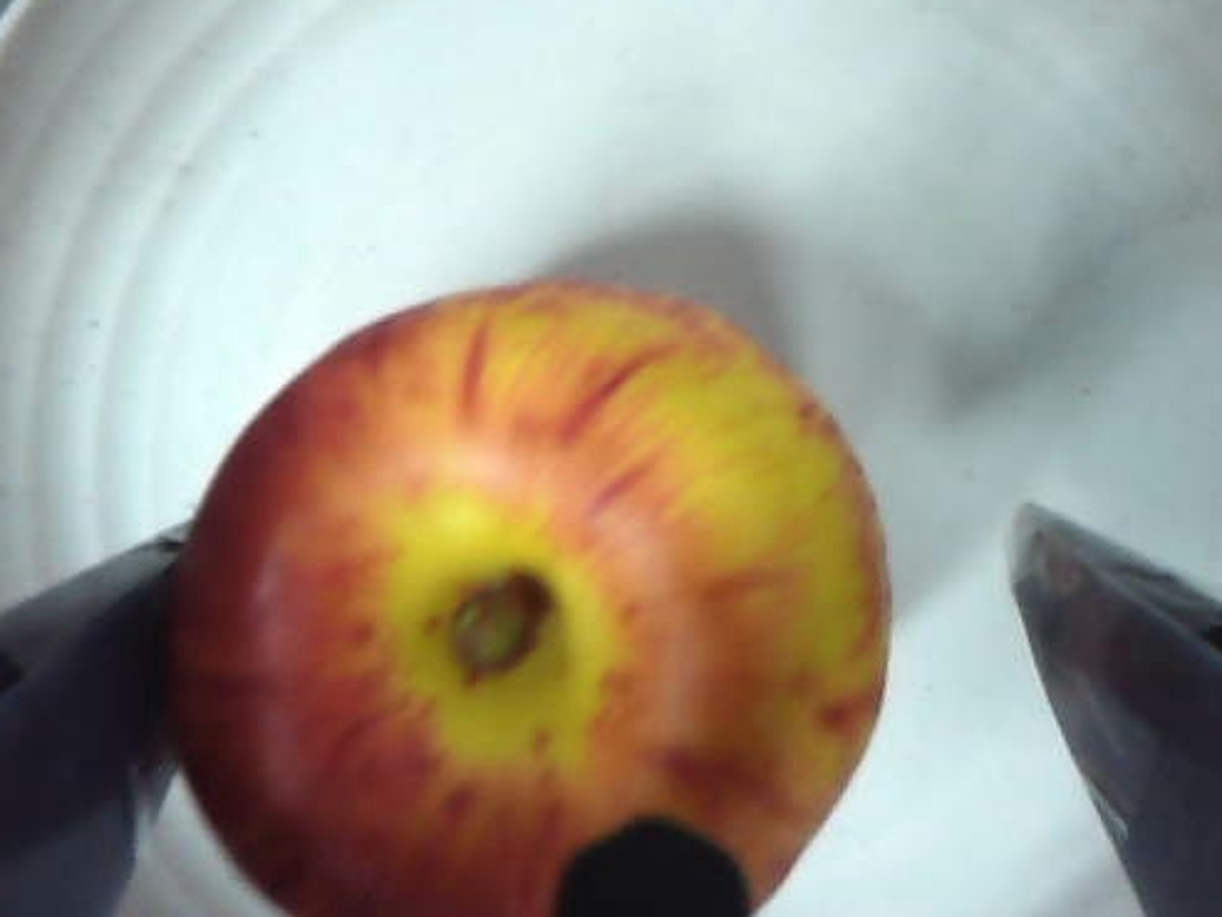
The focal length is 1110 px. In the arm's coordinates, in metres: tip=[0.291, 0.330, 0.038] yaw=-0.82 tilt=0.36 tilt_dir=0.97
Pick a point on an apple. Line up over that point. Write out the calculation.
Apple: pixel (526, 601)
Spot straight below the gripper: (633, 537)
Offset right in the image ~ -0.006 m
Offset up in the image ~ 0.003 m
Image right, in the arm's axes = (cos(yaw), sin(yaw)) = (cos(-0.82), sin(-0.82)) = (0.682, -0.731)
Image up, in the arm's axes = (-sin(yaw), cos(yaw)) = (0.731, 0.682)
Move = offset right * image right + offset up * image up = -0.006 * (0.682, -0.731) + 0.003 * (0.731, 0.682) = (-0.002, 0.006) m
New position = tip + move = (0.291, 0.330) + (-0.002, 0.006) = (0.289, 0.336) m
Distance to move = sqrt((-0.002)**2 + 0.006**2) = 0.006 m
Lined up already (within 0.02 m)? 0.006 < 0.02, so yes
